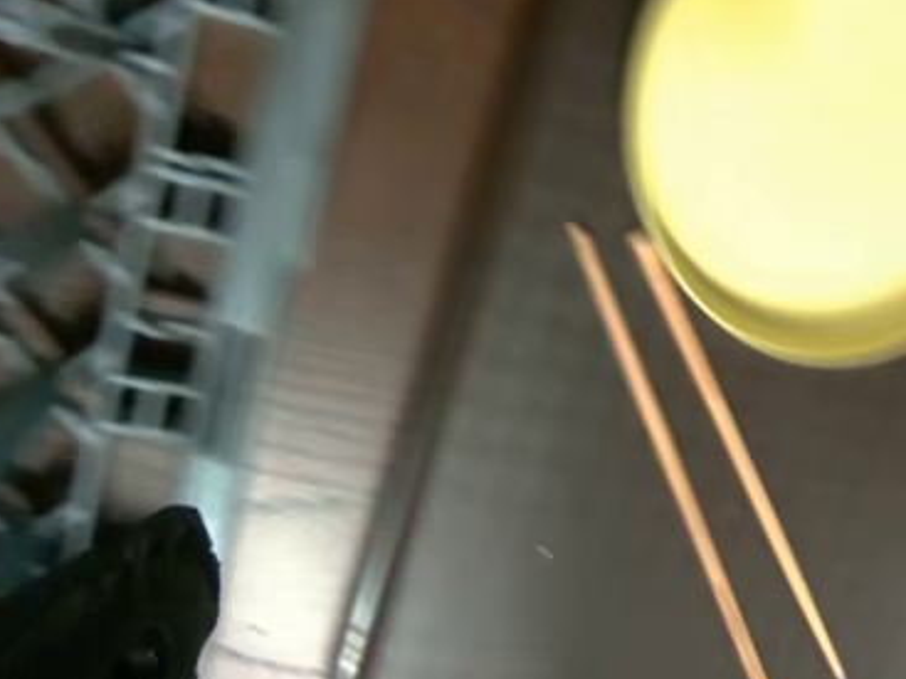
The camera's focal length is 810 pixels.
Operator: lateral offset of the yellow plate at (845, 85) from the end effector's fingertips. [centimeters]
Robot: right by 11.3cm
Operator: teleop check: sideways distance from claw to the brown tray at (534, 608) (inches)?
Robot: left by 0.4in
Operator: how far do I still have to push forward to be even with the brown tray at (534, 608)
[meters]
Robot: ~0.162m
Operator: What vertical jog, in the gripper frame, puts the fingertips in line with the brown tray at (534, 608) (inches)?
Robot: down by 7.6in
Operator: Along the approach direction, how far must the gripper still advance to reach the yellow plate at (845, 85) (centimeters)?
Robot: ~24.7cm
